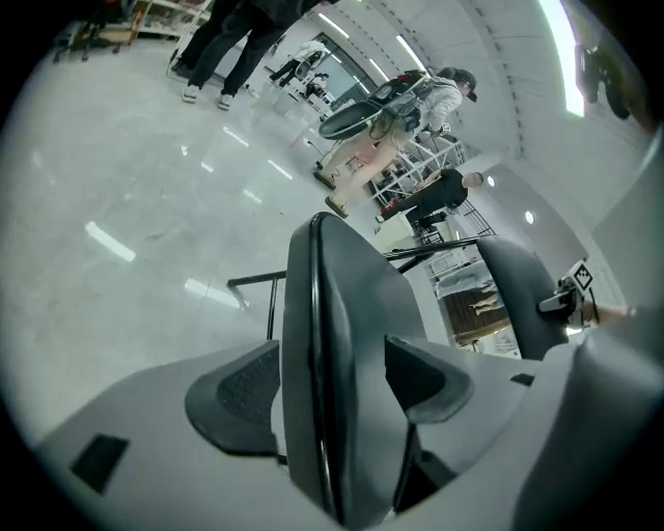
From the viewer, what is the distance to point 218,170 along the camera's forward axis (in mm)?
536

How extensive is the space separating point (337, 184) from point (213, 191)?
4.561 feet

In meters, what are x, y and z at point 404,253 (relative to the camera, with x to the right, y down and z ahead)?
(0.164, -0.024, 0.359)

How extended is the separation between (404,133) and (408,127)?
5.4 cm

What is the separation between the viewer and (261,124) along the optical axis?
3.217 ft

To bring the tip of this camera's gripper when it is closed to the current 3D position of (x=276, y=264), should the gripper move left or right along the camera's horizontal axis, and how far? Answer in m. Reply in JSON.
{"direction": "left", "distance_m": 0.239}

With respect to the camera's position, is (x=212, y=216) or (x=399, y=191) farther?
(x=399, y=191)

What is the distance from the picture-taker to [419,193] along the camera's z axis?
82.65 inches

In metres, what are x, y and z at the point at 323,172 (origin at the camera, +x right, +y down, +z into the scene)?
(-0.108, -0.808, 1.279)

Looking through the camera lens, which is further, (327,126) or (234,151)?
(327,126)

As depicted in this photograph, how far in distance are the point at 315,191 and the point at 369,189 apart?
2480mm

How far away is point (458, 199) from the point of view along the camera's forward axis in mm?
1810

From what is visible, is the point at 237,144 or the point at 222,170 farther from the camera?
the point at 237,144

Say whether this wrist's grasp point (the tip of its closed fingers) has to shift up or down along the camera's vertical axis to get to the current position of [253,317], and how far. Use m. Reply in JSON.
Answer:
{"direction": "down", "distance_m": 0.114}

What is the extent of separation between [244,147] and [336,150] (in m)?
0.735

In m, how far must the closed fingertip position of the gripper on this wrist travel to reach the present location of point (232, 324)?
0.422

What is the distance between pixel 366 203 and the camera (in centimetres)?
228.1

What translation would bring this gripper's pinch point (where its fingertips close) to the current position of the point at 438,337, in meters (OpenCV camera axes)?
(1.290, 0.881, 1.566)

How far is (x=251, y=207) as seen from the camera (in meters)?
0.610

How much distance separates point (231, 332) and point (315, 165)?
5.145ft

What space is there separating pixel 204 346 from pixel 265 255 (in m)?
0.366

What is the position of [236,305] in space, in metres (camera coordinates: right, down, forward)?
(-0.295, 0.124, 0.415)

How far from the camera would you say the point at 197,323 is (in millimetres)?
312

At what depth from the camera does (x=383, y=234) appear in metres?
1.813

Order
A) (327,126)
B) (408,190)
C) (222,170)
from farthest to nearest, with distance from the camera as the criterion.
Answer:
(408,190) → (327,126) → (222,170)

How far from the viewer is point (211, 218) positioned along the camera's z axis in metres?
0.452

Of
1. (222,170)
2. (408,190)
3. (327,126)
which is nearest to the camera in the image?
(222,170)
